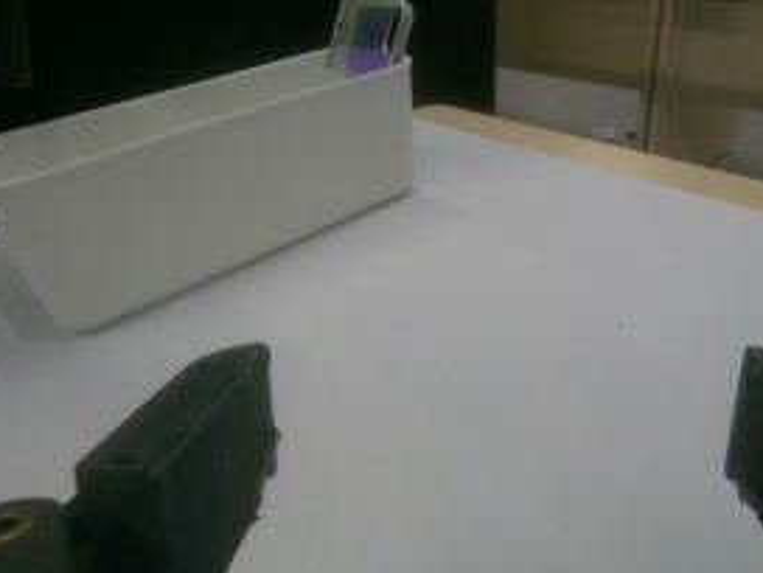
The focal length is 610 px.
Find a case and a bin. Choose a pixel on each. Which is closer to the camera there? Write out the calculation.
Case: at (368, 32), depth ≈ 44.0 cm
Bin: at (200, 181), depth ≈ 34.7 cm
Depths: 34.7 < 44.0
Answer: bin
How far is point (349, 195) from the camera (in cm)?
42.2
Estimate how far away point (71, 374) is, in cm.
31.8
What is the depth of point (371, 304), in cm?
35.0
